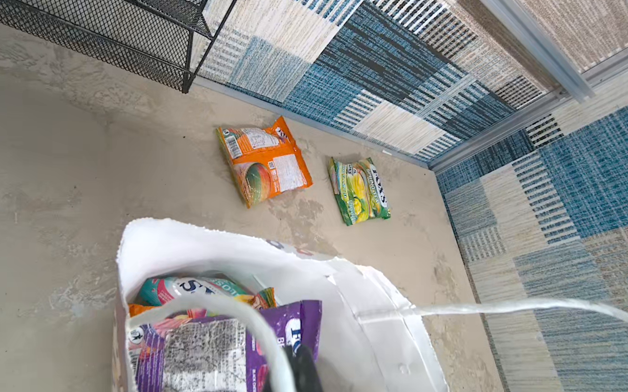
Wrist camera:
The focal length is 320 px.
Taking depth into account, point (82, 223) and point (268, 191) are 26.1 cm apart.
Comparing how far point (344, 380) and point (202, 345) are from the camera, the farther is point (344, 380).
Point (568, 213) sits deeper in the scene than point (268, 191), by 23.3 cm.
